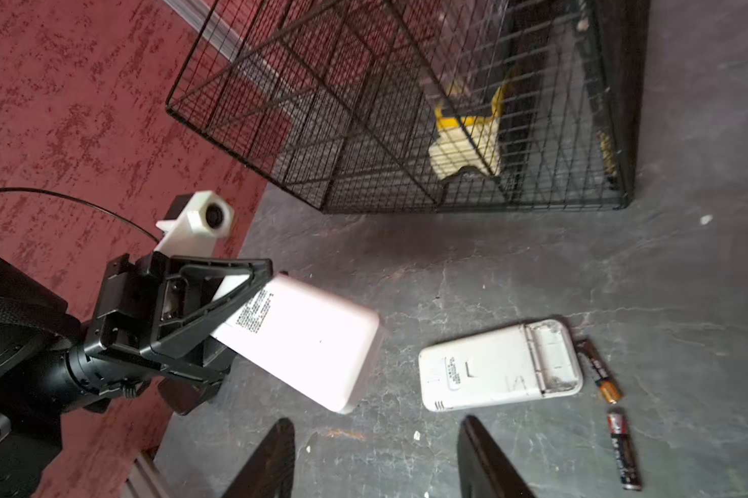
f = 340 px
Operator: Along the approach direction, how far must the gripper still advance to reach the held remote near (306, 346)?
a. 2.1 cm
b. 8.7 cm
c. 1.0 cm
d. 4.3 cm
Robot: b
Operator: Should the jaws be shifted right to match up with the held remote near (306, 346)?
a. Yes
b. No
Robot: b
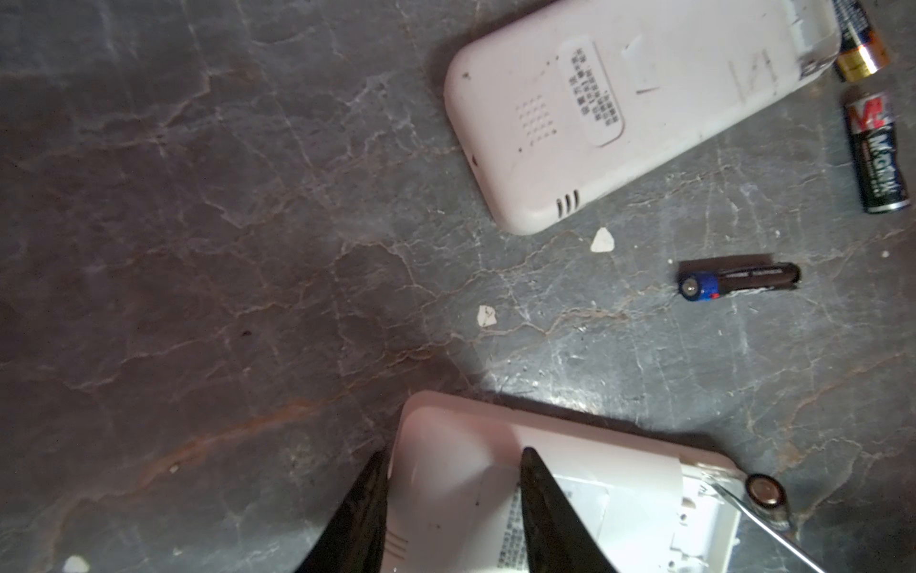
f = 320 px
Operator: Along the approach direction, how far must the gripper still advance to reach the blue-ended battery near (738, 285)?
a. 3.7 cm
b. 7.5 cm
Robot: a
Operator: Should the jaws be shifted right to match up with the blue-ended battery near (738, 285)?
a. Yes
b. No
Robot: a
